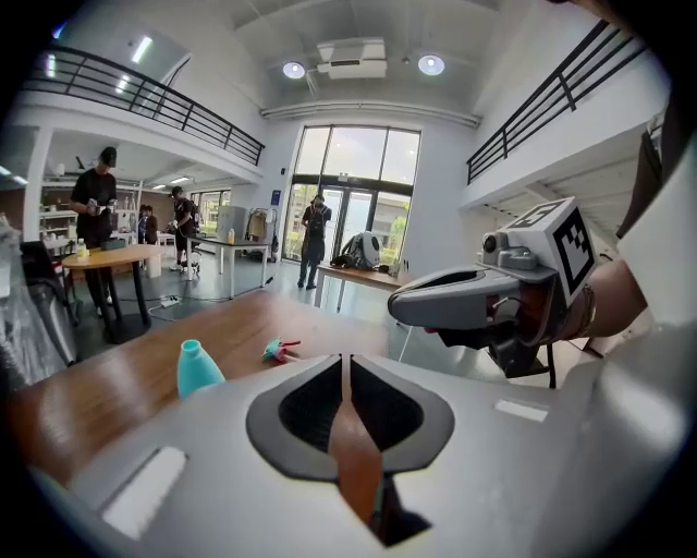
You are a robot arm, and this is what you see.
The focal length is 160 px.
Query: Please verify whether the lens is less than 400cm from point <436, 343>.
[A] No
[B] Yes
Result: [B]
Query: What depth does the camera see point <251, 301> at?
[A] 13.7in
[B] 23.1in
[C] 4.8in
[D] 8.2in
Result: [B]
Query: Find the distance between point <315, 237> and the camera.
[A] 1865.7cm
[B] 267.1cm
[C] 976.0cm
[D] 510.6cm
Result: [B]
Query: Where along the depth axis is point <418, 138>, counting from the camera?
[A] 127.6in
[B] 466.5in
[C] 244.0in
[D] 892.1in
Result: [A]
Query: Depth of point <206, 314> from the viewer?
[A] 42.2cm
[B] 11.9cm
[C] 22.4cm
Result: [A]
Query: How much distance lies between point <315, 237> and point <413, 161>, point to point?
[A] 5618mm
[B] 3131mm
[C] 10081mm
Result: [B]
